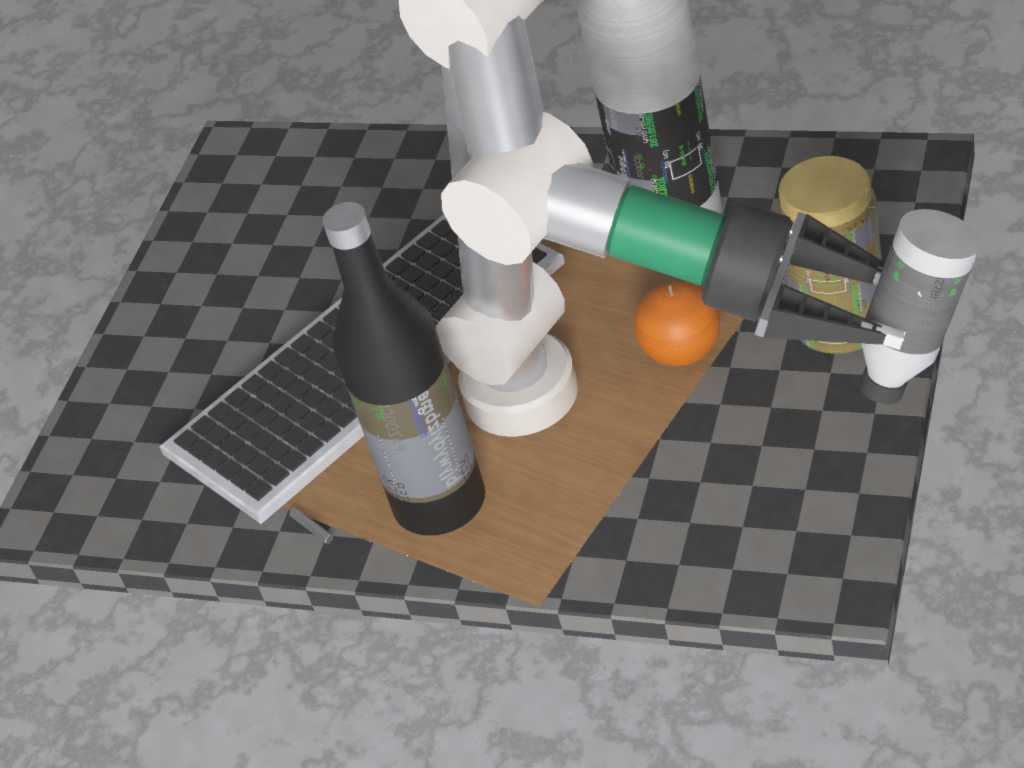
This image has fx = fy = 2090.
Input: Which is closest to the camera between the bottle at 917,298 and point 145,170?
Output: The bottle at 917,298.
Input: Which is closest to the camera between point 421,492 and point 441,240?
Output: Point 421,492.
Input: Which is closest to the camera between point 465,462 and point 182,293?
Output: Point 465,462.
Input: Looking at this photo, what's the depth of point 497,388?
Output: 1.7 m.
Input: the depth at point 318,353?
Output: 1.8 m.
